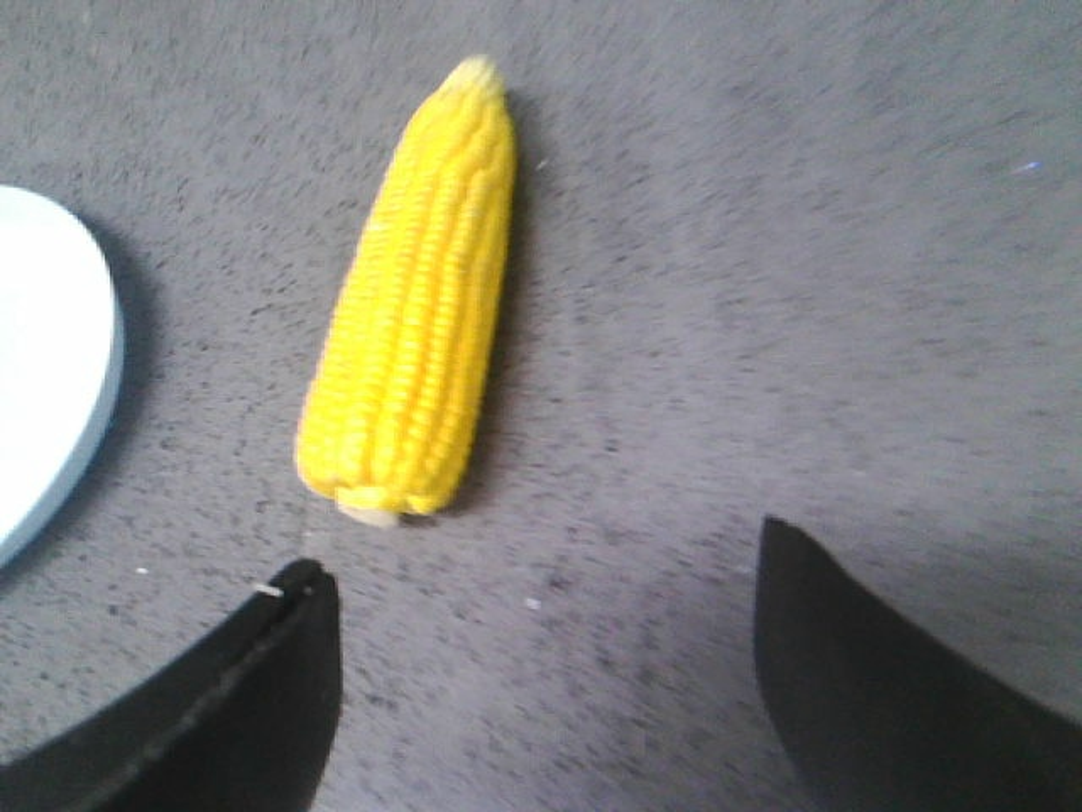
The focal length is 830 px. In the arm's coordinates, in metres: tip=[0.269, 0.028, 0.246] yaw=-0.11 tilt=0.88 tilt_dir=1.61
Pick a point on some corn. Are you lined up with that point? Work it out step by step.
Corn: at (415, 296)
Where the gripper would land if it went straight down: (648, 731)
Offset right in the image ≈ -0.057 m
Offset up in the image ≈ 0.121 m
Image right, in the arm's axes = (cos(yaw), sin(yaw)) = (cos(-0.11), sin(-0.11)) = (0.994, -0.110)
Image up, in the arm's axes = (-sin(yaw), cos(yaw)) = (0.110, 0.994)
Move = offset right × image right + offset up × image up = -0.057 × (0.994, -0.110) + 0.121 × (0.110, 0.994) = (-0.043, 0.127) m
New position = tip + move = (0.269, 0.028) + (-0.043, 0.127) = (0.226, 0.155) m
Distance to move = √((-0.043)² + 0.127²) = 0.134 m
Lined up (within 0.02 m)? 0.134 ≥ 0.02, so no
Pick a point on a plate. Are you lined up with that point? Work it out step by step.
Plate: at (51, 362)
Where the gripper would land if it went straight down: (648, 731)
Offset right in the image ≈ -0.213 m
Offset up in the image ≈ 0.137 m
Image right, in the arm's axes = (cos(yaw), sin(yaw)) = (cos(-0.11), sin(-0.11)) = (0.994, -0.110)
Image up, in the arm's axes = (-sin(yaw), cos(yaw)) = (0.110, 0.994)
Move = offset right × image right + offset up × image up = -0.213 × (0.994, -0.110) + 0.137 × (0.110, 0.994) = (-0.197, 0.160) m
New position = tip + move = (0.269, 0.028) + (-0.197, 0.160) = (0.072, 0.188) m
Distance to move = √((-0.197)² + 0.160²) = 0.254 m
Lined up (within 0.02 m)? 0.254 ≥ 0.02, so no
